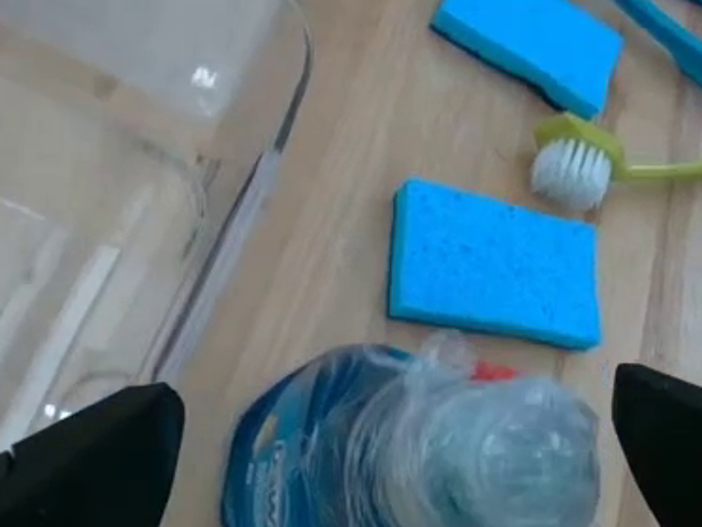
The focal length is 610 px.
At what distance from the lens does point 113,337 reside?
0.225 m

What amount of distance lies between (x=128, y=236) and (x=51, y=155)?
1.76 inches

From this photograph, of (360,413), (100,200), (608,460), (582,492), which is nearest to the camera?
(582,492)

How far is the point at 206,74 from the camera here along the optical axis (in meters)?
0.275

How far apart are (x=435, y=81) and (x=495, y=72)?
0.131 feet

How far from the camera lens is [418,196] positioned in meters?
0.273

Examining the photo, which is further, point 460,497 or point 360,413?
point 360,413

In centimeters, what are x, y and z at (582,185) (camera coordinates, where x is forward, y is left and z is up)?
(29.4, -11.0, 3.7)

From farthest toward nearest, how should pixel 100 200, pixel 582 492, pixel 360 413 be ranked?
pixel 100 200 → pixel 360 413 → pixel 582 492

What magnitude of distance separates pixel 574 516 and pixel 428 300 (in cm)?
17.2

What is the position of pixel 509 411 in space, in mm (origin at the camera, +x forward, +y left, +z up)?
(89, -23, -22)

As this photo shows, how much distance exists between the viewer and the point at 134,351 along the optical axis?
226 millimetres

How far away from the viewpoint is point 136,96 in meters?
0.260

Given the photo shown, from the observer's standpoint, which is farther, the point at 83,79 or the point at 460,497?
the point at 83,79

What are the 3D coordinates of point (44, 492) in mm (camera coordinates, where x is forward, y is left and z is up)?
(65, 34, -25)

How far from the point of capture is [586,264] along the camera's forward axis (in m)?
0.293

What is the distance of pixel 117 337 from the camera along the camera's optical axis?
0.225 m

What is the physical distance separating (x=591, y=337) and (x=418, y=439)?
0.209 metres

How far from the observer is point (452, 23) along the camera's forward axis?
1.058ft

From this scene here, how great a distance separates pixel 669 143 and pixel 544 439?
0.336m

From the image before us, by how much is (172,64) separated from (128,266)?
9.6 cm

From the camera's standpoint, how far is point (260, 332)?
24.4 centimetres

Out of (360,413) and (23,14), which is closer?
(360,413)
